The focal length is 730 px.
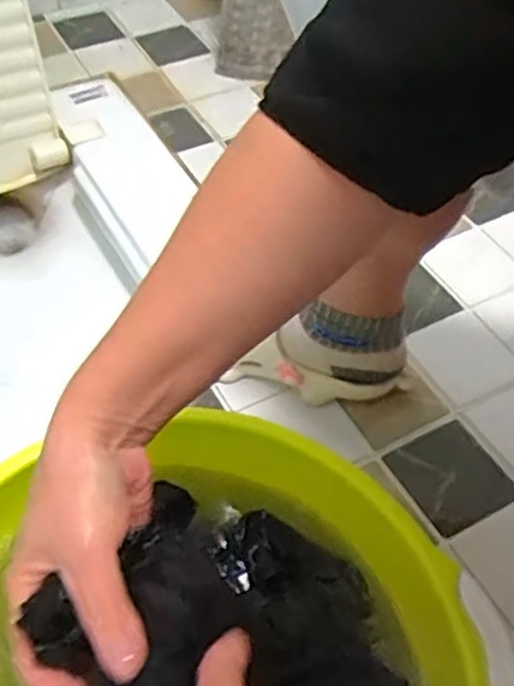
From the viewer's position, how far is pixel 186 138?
1.02 m

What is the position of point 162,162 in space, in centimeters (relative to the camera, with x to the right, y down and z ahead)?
(-12.8, -24.3, 96.9)

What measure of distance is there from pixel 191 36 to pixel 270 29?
20.7 cm

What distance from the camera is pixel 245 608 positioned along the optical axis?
48.8cm

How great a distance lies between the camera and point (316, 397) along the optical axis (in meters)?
0.74

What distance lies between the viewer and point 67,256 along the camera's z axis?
41.29 inches

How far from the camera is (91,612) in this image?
0.33 metres

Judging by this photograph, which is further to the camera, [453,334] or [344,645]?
[453,334]

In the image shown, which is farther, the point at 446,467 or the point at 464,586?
the point at 446,467

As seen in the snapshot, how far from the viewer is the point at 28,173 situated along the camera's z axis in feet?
3.30

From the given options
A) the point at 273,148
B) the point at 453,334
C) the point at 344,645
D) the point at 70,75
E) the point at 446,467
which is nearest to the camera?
the point at 273,148

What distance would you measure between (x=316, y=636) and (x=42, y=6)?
1083mm

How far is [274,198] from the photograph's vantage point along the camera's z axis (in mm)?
338

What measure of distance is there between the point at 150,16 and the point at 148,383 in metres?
1.11

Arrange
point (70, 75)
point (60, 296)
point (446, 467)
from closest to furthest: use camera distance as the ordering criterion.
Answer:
1. point (446, 467)
2. point (60, 296)
3. point (70, 75)

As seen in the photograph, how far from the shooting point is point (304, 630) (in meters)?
0.47

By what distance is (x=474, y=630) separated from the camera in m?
0.47

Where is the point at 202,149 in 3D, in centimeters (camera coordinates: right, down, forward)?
(-7.6, -26.7, 99.5)

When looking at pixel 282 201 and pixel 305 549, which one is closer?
pixel 282 201

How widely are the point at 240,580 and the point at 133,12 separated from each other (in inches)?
42.68

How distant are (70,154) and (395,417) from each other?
1.967 ft

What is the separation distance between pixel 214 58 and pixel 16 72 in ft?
1.03

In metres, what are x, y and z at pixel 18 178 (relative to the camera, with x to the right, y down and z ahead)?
(-0.336, -0.232, 1.003)
